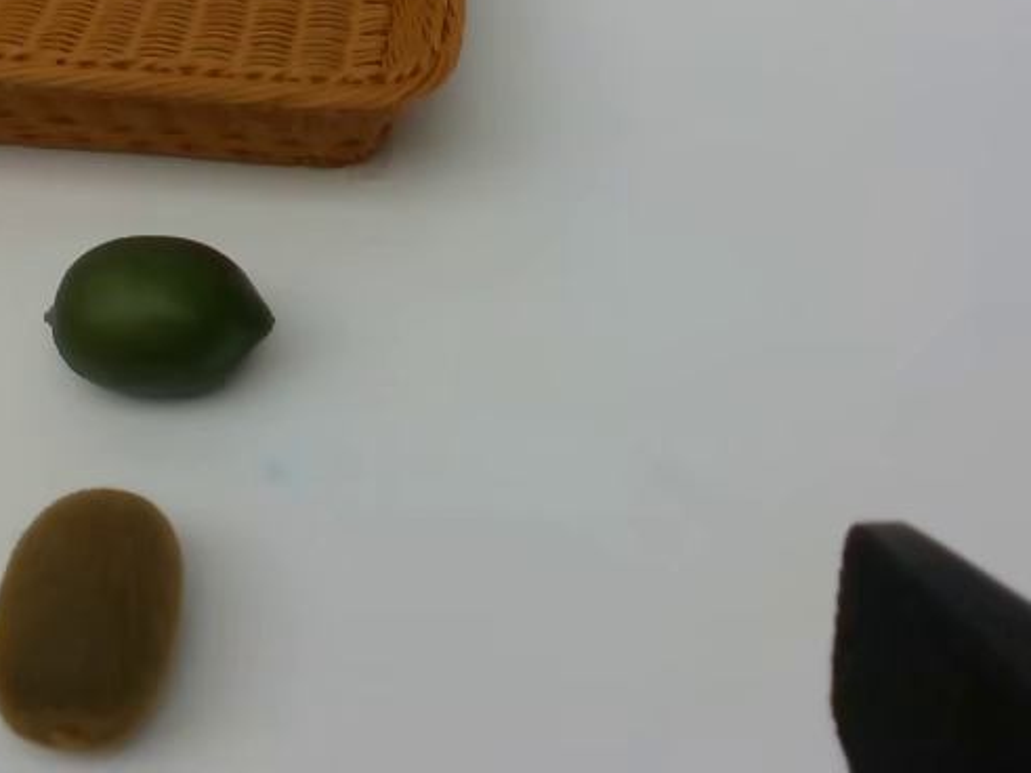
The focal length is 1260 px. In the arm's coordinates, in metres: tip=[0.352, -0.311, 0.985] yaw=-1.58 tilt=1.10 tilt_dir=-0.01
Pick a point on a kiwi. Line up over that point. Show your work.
Kiwi: at (85, 614)
Where the gripper would land: below the picture
Offset right in the picture ~ -0.083 m
Offset up in the picture ~ 0.110 m
Picture right, in the arm's axes = (cos(yaw), sin(yaw)) = (cos(-1.58), sin(-1.58)) = (-0.009, -1.000)
Picture up, in the arm's axes = (-sin(yaw), cos(yaw)) = (1.000, -0.009)
Move = offset right * picture right + offset up * picture up = -0.083 * (-0.009, -1.000) + 0.110 * (1.000, -0.009) = (0.111, 0.082) m
Goal = tip + move = (0.352, -0.311) + (0.111, 0.082) = (0.463, -0.229) m
Distance to move = sqrt(0.111**2 + 0.082**2) = 0.138 m
Already lined up (within 0.02 m)? 0.138 >= 0.02, so no
